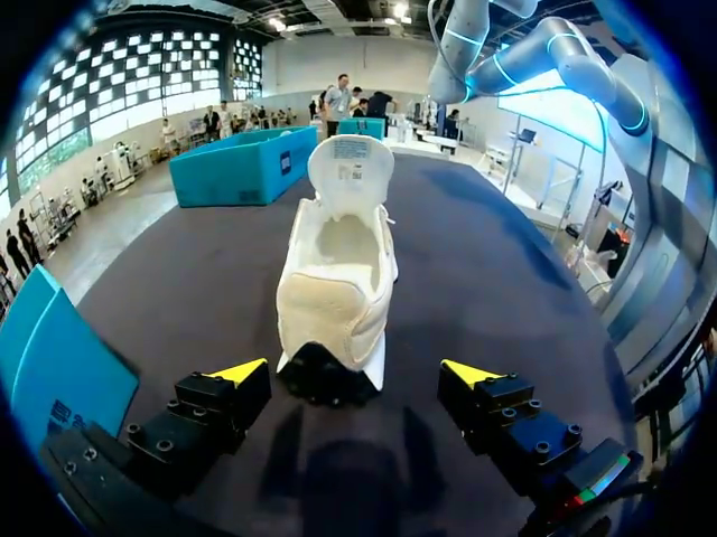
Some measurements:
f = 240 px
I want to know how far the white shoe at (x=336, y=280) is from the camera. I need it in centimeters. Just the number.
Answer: 13.3
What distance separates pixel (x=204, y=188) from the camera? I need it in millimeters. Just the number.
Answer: 450
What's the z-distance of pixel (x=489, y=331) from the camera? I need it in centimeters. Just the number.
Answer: 23.6
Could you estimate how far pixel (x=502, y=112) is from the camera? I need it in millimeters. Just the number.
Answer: 2978
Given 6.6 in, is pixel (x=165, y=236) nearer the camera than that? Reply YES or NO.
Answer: NO.
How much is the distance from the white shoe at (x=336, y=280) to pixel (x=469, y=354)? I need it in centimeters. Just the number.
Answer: 17.1
